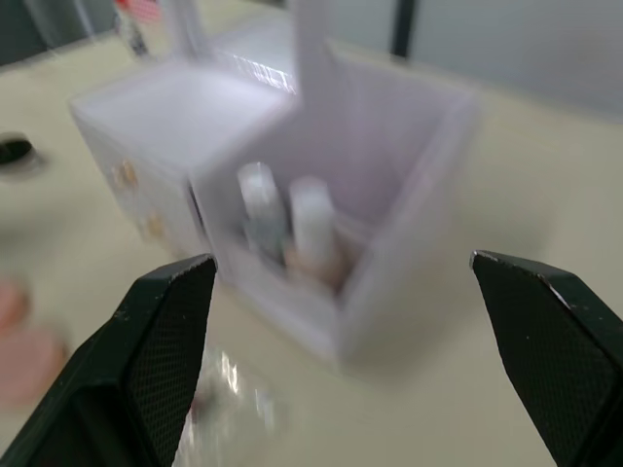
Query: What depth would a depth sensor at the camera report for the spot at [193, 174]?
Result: About 24.9 centimetres.
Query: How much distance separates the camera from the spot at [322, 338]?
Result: I'd say 25.8 centimetres.
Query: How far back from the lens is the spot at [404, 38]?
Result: It's roughly 78.9 centimetres from the lens.
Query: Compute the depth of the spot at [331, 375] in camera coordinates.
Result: Estimated at 27.9 centimetres.
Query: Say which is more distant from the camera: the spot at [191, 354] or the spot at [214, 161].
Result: The spot at [214, 161] is deeper.
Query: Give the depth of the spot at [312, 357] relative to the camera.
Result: Approximately 28.8 centimetres.
